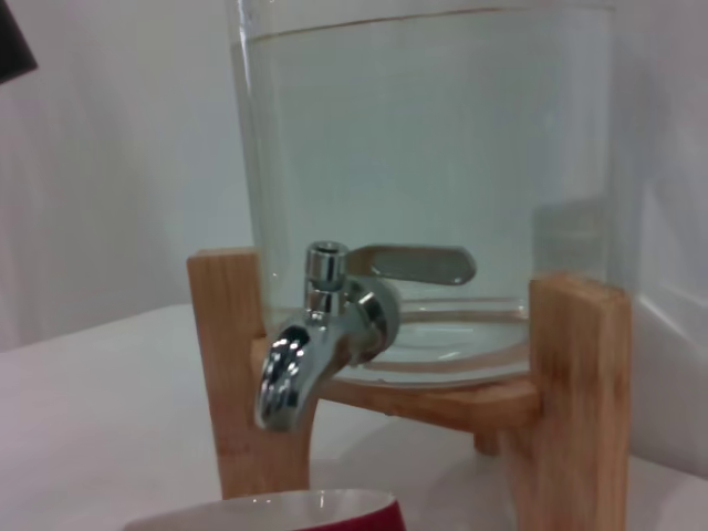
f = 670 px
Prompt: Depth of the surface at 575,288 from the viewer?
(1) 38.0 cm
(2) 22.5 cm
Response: 2

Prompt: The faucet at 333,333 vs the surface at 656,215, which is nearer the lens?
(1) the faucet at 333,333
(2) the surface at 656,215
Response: 1

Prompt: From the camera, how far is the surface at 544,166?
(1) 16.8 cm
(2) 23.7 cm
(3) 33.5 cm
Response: 2

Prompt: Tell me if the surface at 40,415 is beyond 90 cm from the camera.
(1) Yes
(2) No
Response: 2

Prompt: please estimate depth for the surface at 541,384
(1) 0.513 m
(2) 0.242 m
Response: 2

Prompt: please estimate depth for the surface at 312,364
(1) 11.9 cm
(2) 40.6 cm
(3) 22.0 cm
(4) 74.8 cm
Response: 3

